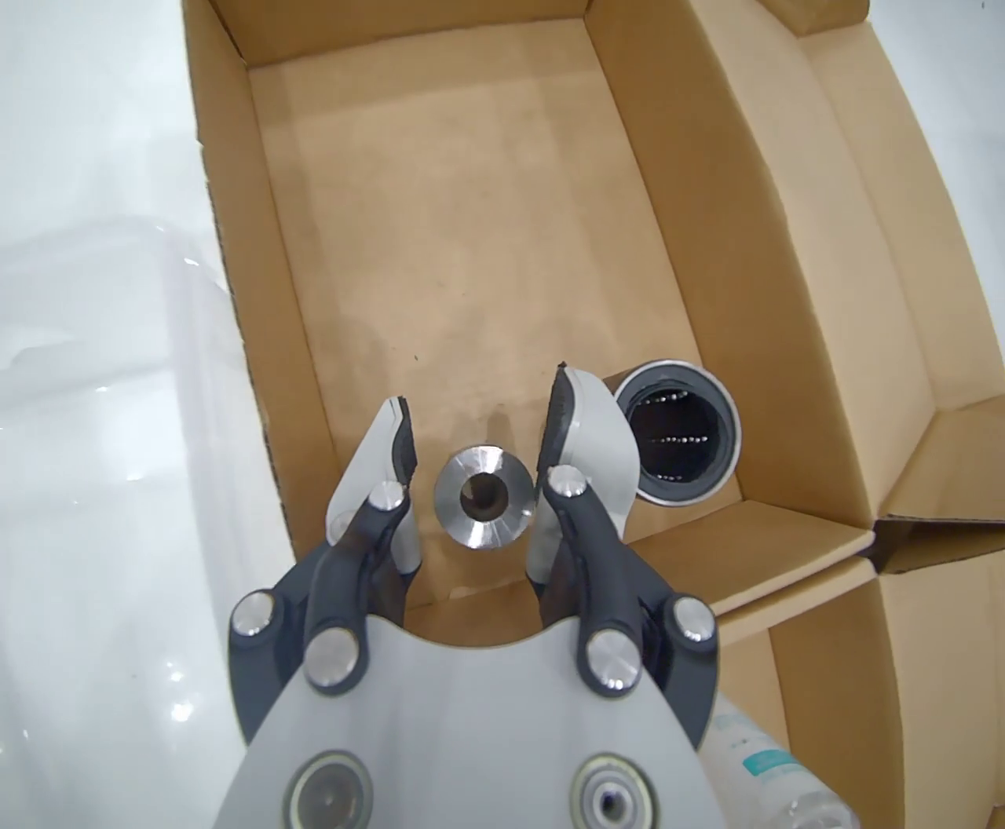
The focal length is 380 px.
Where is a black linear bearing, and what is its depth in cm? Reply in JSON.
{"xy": [680, 439], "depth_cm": 14.6}
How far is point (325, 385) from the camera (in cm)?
18.6
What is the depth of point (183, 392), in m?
0.184
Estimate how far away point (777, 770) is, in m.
0.116
